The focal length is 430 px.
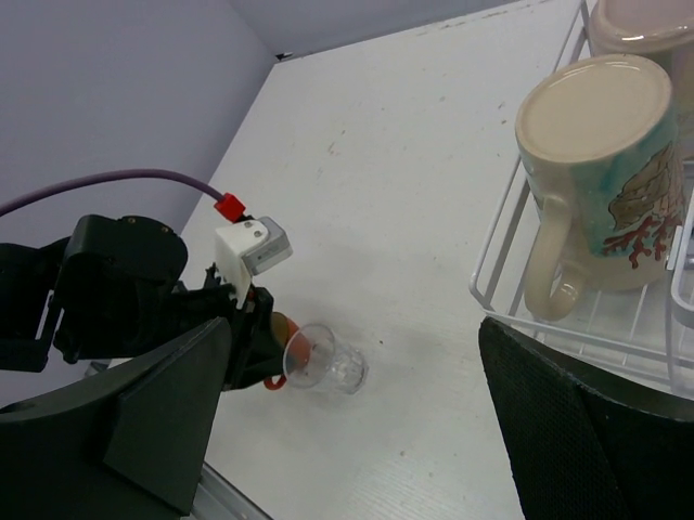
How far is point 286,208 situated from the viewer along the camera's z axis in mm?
647

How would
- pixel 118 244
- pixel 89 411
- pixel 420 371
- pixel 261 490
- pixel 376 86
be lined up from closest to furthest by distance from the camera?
pixel 89 411 < pixel 118 244 < pixel 420 371 < pixel 261 490 < pixel 376 86

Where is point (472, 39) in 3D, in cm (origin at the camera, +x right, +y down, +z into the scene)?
(16.0, -31.3, 58.1)

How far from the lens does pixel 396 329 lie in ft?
1.458

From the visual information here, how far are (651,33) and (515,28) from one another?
0.345 metres

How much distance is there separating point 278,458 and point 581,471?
42.8 cm

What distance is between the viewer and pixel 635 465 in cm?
6.5

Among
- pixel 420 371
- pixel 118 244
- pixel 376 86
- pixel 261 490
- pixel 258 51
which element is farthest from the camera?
pixel 258 51

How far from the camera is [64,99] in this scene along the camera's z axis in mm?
666

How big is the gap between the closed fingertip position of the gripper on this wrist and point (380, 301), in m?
0.325

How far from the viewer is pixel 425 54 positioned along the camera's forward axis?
2.051 feet

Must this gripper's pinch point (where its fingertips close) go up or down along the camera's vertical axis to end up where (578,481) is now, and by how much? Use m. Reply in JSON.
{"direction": "down", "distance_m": 0.024}

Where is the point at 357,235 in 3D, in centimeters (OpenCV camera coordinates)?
(0.2, -3.9, 53.7)

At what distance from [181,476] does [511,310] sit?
0.322m

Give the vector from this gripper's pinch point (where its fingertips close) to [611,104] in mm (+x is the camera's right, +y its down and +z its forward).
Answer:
(131, -100, 64)

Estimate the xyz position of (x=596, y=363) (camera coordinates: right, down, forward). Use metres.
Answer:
(0.187, 0.075, 0.328)

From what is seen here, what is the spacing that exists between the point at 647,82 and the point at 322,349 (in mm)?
331

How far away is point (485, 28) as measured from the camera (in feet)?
1.893

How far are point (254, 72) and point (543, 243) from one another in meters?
0.840

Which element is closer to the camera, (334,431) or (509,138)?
(334,431)

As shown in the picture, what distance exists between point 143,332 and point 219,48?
2.441 feet

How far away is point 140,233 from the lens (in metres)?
0.282

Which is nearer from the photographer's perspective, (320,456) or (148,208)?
(320,456)

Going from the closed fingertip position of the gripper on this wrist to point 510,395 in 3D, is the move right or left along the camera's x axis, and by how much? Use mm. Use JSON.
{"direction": "right", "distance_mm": 44}

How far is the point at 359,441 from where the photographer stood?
1.351ft

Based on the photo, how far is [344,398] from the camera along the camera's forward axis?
17.43 inches
